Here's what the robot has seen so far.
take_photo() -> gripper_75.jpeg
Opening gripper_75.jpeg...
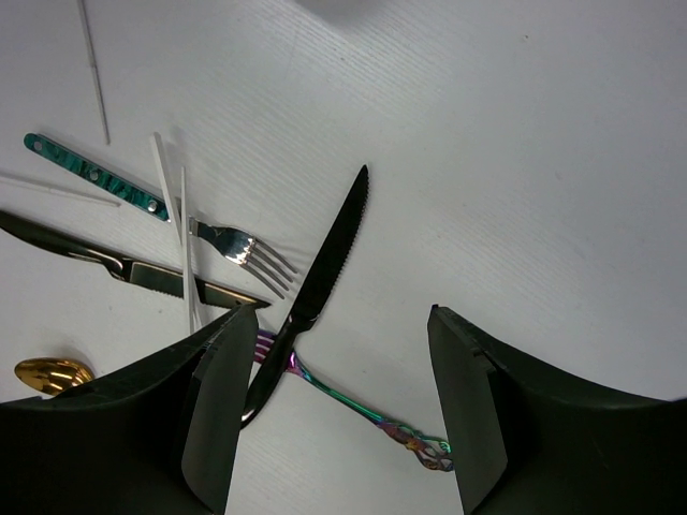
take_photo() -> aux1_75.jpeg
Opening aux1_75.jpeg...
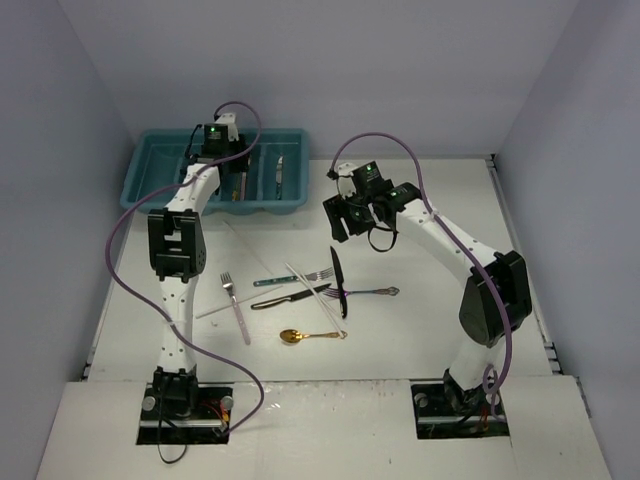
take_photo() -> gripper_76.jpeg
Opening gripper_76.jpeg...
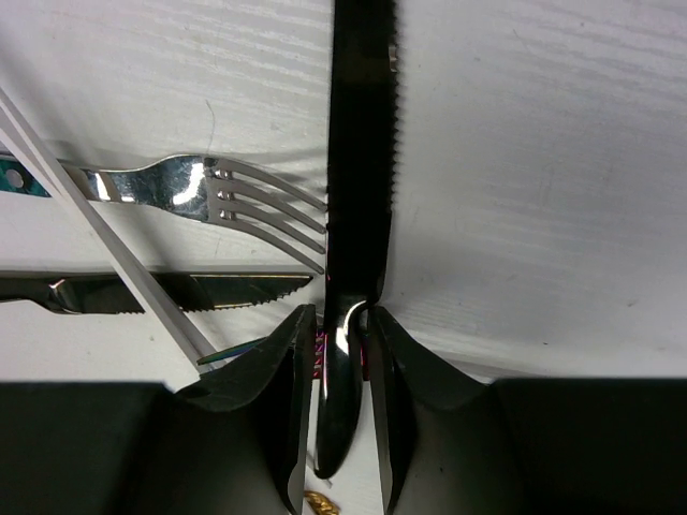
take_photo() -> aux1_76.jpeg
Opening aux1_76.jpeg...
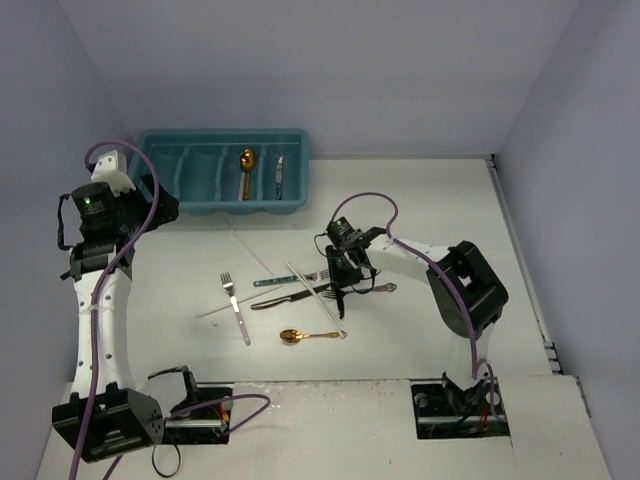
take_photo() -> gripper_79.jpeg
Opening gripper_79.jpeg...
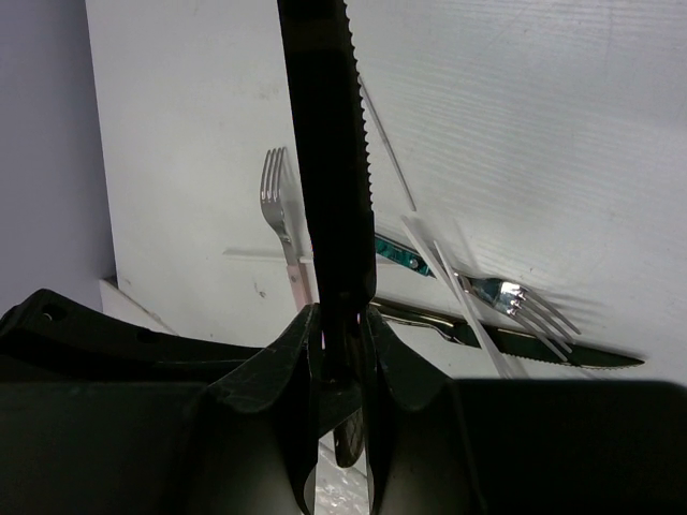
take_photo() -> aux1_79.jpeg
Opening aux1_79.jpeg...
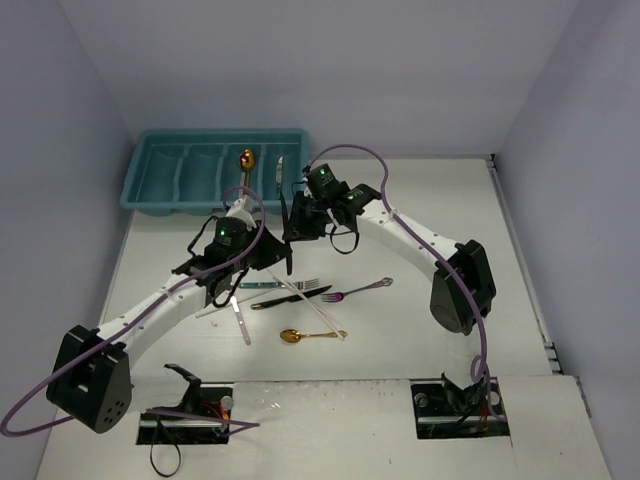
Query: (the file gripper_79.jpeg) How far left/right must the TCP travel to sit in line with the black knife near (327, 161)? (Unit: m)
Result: left by 0.004 meters
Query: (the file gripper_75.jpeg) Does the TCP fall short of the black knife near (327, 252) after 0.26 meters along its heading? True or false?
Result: false
